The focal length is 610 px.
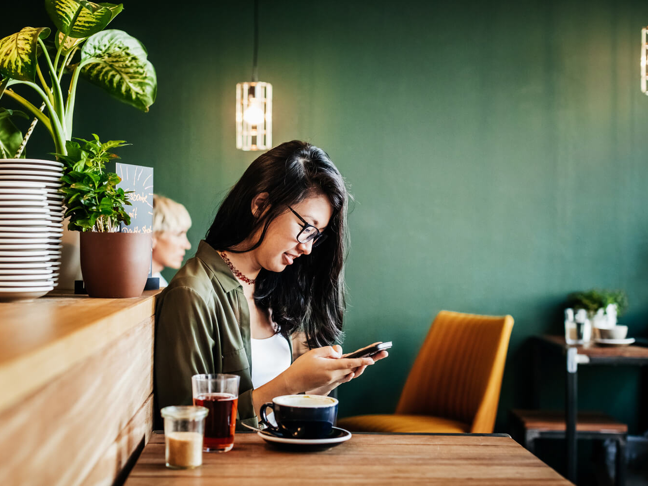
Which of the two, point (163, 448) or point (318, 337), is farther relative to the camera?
point (318, 337)

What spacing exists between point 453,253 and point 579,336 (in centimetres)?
88

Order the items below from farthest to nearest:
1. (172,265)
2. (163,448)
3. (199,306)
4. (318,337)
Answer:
(172,265)
(318,337)
(199,306)
(163,448)

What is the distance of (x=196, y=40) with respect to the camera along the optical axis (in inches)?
149

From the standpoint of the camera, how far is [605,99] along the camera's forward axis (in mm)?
3836

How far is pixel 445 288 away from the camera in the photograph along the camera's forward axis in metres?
3.80

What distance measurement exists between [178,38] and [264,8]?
22.2 inches

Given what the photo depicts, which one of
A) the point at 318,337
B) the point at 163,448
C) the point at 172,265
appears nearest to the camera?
the point at 163,448

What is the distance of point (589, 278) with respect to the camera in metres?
3.79

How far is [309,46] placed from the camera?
3.82 m

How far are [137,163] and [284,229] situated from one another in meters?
2.41

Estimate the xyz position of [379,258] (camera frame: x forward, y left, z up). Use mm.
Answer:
(3806, -350, -100)

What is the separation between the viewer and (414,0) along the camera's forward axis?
12.6ft

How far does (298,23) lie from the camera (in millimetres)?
3819

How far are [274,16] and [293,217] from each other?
2499 millimetres

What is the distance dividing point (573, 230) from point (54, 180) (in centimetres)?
338

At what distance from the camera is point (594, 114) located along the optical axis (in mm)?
3833

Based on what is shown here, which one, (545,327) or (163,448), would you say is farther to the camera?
(545,327)

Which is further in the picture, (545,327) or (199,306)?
(545,327)

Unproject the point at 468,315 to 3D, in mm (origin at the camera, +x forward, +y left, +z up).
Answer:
(3367, -806, -405)

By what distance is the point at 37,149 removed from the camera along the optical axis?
3.76m

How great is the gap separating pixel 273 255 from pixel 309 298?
0.31 meters

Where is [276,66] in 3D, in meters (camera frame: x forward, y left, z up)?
(3.82, 0.30, 1.11)
